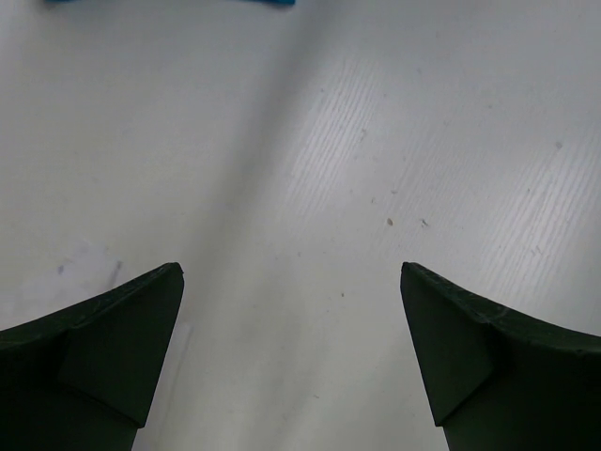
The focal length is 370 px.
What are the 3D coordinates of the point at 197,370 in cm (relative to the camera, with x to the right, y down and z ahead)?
(-8.9, 11.8, 30.9)

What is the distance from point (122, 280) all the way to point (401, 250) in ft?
0.798

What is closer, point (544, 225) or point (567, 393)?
point (567, 393)

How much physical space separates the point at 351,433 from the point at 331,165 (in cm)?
21.6

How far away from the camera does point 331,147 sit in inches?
12.16

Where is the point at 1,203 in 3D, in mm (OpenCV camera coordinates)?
(-290, -26, 350)

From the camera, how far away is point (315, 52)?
0.318 metres

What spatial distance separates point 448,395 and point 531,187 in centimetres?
24.1

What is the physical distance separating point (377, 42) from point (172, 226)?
0.780 ft

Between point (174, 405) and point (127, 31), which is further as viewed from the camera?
point (127, 31)

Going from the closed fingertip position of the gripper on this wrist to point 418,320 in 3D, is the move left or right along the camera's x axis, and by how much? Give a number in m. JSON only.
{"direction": "right", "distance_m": 0.046}

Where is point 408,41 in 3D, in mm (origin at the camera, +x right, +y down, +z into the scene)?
(89, -159, 307)

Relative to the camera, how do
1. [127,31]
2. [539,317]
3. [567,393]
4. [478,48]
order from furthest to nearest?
[127,31] → [478,48] → [539,317] → [567,393]

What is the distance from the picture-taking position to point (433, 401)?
0.376ft

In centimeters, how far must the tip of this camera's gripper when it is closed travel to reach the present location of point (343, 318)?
16.1

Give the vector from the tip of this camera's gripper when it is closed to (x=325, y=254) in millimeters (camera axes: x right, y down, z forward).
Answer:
(24, 3, 153)

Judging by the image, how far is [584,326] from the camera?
271 mm

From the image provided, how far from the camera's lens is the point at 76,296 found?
0.325m

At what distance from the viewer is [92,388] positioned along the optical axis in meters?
0.088

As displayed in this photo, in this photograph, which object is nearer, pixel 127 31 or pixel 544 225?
pixel 544 225

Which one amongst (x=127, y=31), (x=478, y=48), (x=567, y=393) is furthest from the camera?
(x=127, y=31)

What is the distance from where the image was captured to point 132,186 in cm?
33.1

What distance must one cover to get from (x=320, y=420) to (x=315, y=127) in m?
0.241

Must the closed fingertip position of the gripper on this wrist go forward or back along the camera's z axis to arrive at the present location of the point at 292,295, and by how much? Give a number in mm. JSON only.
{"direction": "forward", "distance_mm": 154}

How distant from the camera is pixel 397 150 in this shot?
30.1 cm

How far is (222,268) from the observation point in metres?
0.313

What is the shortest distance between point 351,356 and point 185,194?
0.197 m
